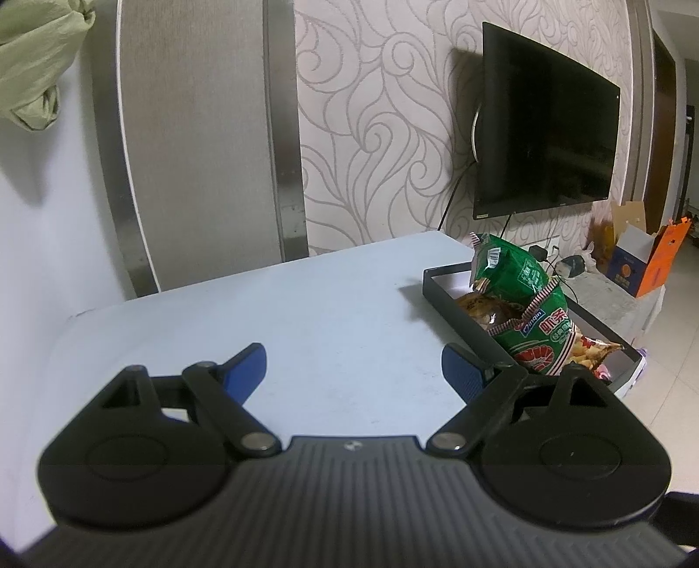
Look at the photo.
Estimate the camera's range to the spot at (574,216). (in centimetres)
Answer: It's roughly 112 cm from the lens.
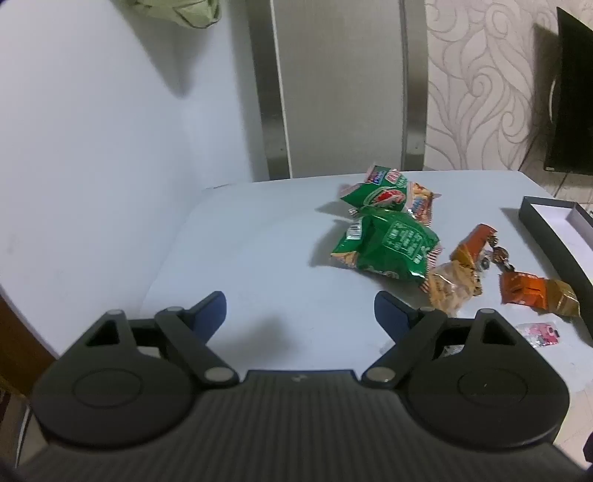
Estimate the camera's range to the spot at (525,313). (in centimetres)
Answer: It's roughly 23 cm from the lens.
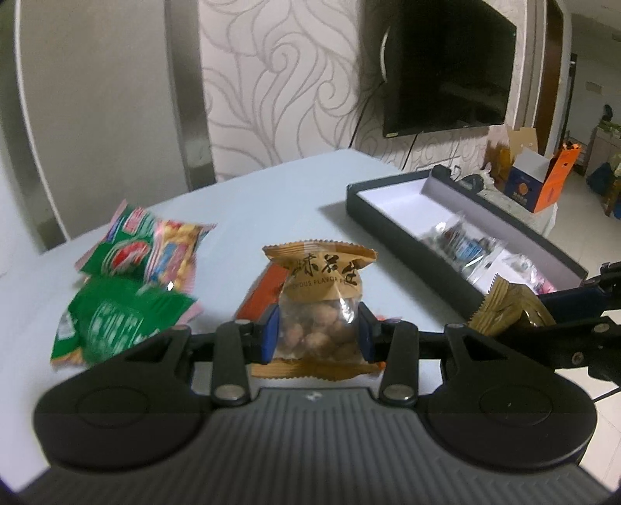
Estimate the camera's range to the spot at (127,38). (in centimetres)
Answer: It's roughly 29 cm from the lens.
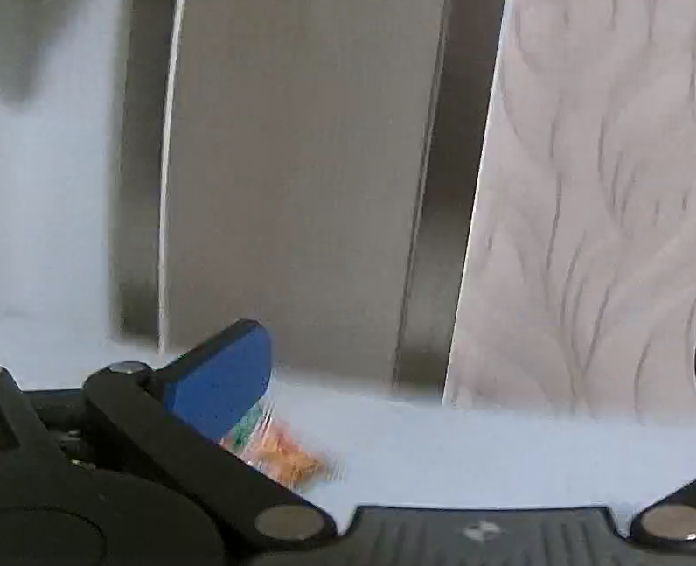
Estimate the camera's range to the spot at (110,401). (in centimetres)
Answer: It's roughly 9 cm from the lens.
